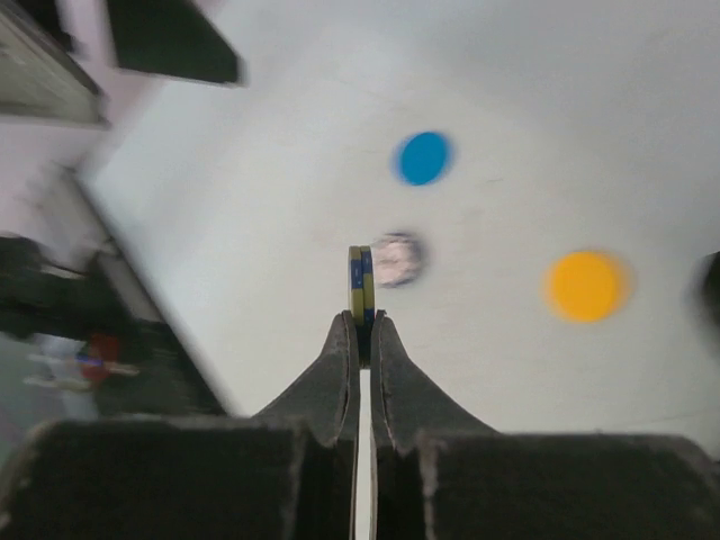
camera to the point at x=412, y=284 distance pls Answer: The depth is 39.1 centimeters.
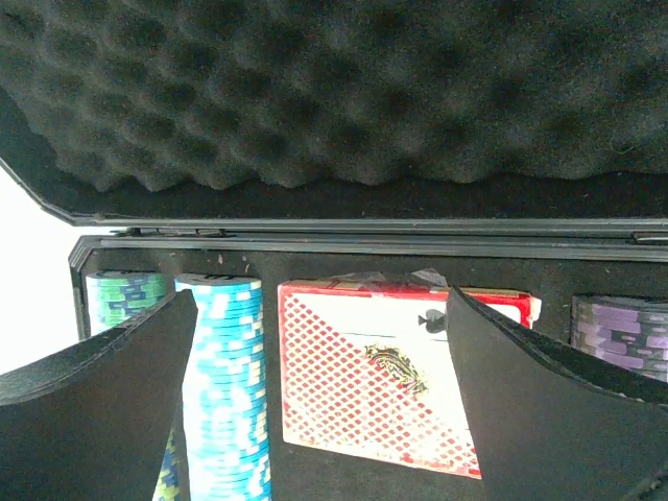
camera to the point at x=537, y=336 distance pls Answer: The depth is 10.6 centimeters.
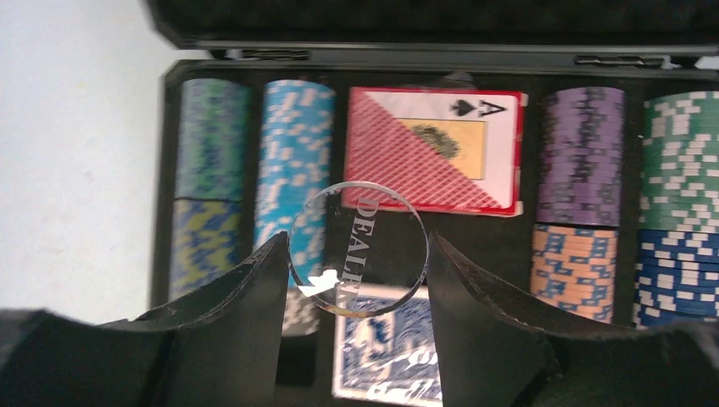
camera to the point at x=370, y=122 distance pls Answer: The depth is 19.8 centimeters.
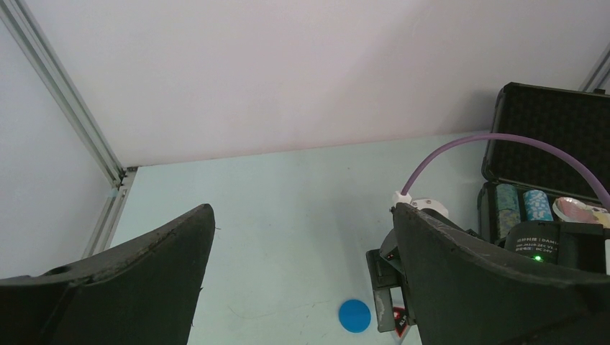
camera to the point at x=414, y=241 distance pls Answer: The depth is 12.0 centimeters.
